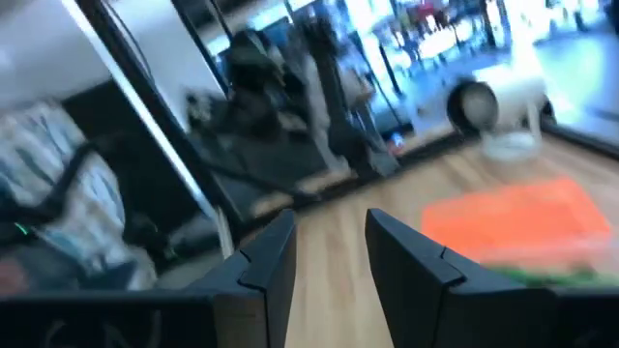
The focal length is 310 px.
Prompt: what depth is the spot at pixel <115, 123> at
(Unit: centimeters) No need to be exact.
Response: 295

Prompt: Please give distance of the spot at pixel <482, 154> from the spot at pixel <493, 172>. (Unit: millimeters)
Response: 85

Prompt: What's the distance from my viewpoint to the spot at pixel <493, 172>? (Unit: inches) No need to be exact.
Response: 23

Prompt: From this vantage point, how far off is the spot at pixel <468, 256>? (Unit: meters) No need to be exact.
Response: 0.43

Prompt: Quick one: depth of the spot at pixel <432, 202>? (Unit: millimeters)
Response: 600

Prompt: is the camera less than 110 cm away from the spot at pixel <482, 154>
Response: yes

